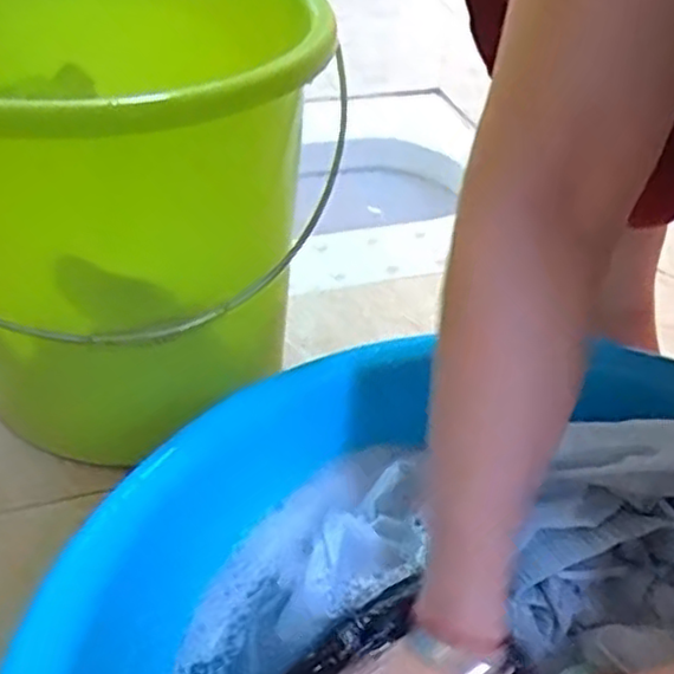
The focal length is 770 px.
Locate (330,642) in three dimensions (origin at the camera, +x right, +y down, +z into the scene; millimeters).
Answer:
(-4, 163, 395)

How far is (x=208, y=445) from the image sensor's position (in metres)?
0.417

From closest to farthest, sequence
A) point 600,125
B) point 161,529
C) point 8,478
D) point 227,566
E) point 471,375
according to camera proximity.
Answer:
point 600,125, point 471,375, point 161,529, point 227,566, point 8,478

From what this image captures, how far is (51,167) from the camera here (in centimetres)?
41.3

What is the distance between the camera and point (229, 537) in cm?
44.1

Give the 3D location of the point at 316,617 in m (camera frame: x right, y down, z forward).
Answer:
(-0.012, 0.156, 0.413)

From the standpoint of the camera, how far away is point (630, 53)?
0.944 ft

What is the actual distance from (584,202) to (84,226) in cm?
27.0

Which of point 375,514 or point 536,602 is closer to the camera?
point 536,602

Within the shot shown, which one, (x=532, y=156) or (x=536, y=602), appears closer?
(x=532, y=156)

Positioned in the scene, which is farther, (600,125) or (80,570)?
(80,570)

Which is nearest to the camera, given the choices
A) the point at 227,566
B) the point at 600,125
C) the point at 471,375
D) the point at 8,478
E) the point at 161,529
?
the point at 600,125

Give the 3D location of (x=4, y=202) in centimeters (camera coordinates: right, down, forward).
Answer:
(-16.9, -6.5, 41.9)

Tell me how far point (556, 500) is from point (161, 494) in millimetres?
212

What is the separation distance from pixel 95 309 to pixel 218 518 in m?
0.153

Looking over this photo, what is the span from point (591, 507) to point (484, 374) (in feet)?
0.451

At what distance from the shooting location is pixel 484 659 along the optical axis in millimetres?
362

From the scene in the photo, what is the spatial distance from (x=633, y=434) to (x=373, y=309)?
434 mm

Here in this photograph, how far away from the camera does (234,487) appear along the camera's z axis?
0.436 metres

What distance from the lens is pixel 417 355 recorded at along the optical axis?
1.601 ft

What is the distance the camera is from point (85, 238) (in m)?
0.453

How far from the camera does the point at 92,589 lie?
0.344 m

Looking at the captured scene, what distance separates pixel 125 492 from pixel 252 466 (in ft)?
0.258
